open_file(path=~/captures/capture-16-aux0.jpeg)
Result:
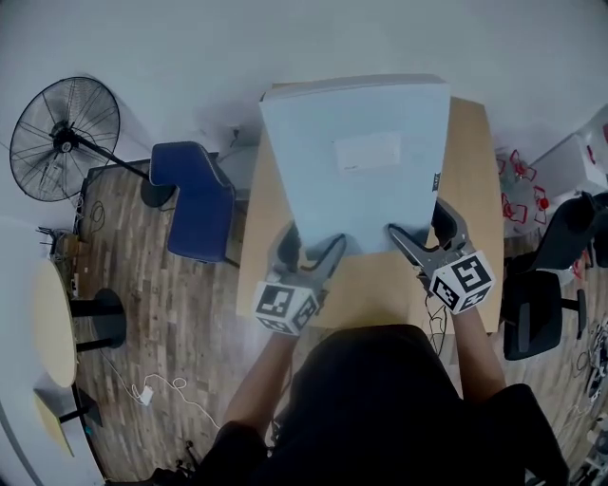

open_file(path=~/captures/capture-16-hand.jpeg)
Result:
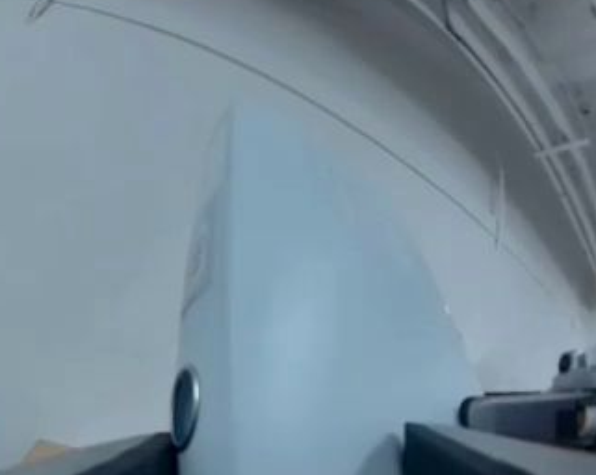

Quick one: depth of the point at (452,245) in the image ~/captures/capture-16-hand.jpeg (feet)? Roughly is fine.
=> 4ft
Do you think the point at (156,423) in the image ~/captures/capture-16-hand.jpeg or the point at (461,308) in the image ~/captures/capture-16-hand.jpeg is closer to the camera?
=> the point at (156,423) in the image ~/captures/capture-16-hand.jpeg
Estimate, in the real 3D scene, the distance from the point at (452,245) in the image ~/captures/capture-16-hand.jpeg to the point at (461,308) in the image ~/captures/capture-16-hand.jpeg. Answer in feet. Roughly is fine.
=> 1ft
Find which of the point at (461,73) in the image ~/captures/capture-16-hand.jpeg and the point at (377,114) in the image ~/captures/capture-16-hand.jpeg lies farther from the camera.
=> the point at (461,73) in the image ~/captures/capture-16-hand.jpeg
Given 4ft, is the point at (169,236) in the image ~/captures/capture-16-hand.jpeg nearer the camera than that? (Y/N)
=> Y
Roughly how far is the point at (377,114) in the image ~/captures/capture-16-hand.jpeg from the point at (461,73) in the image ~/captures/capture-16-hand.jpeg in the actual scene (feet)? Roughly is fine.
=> 4ft
